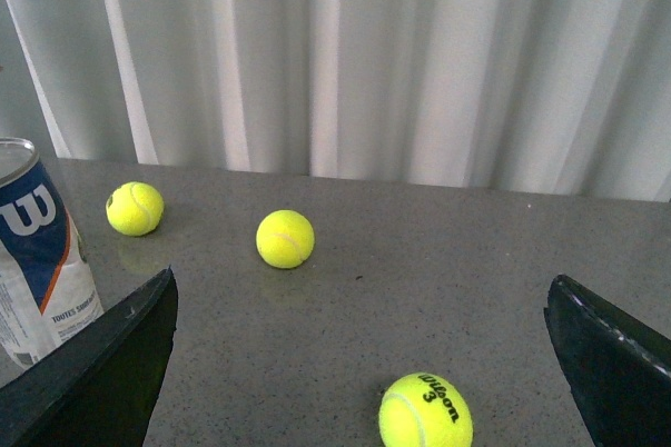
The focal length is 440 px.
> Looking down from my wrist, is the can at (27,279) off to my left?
Yes.
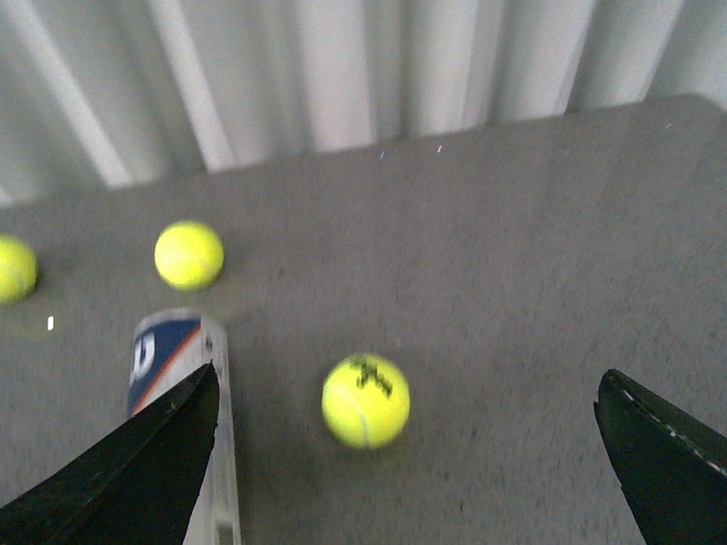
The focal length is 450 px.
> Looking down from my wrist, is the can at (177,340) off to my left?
Yes.
